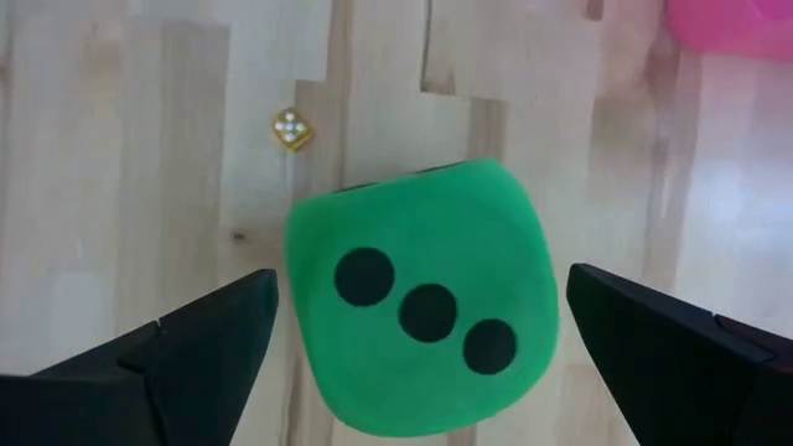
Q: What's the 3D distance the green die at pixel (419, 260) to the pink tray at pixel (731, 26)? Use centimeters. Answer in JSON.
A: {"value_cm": 19.3}
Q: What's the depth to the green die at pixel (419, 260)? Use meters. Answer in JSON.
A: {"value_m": 0.112}
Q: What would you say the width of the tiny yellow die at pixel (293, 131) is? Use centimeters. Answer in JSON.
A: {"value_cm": 1.7}
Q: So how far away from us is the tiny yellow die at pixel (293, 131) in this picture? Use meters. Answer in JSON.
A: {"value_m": 0.184}
